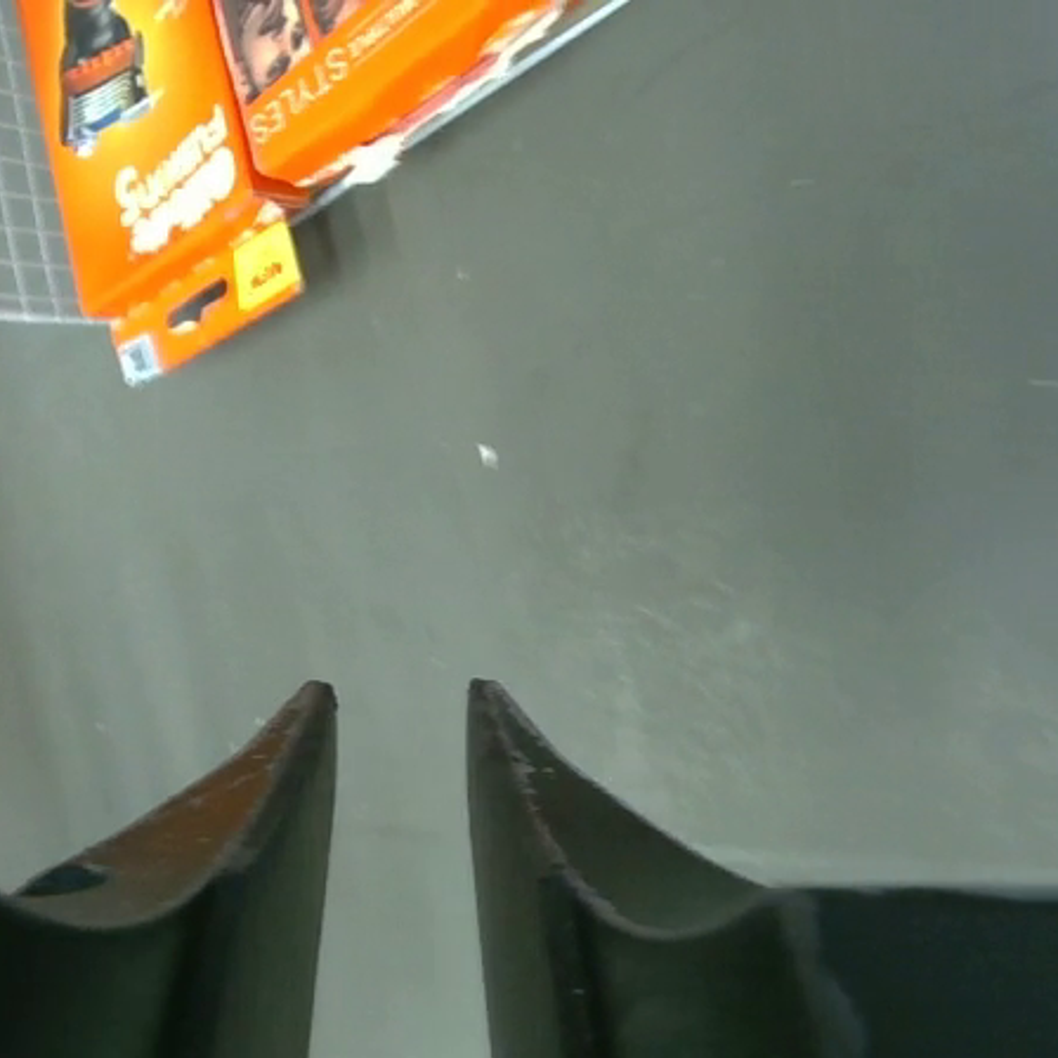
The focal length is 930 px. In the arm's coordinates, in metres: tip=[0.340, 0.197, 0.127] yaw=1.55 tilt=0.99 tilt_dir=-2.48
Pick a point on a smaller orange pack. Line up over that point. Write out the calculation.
Smaller orange pack: pixel (336, 76)
Spot straight below the gripper: (715, 604)
Gap right in the image ≈ -0.089 m
Gap up in the image ≈ 0.131 m
Image right, in the arm's axes = (cos(yaw), sin(yaw)) = (cos(1.55), sin(1.55)) = (0.021, 1.000)
Image up, in the arm's axes = (-sin(yaw), cos(yaw)) = (-1.000, 0.021)
Move = gap right · image right + gap up · image up = -0.089 · (0.021, 1.000) + 0.131 · (-1.000, 0.021) = (-0.133, -0.086) m
New position = tip + move = (0.340, 0.197) + (-0.133, -0.086) = (0.207, 0.111) m
Distance to move = √((-0.133)² + (-0.086)²) = 0.158 m
Lined up to begin with (within 0.02 m)? 0.158 ≥ 0.02, so no
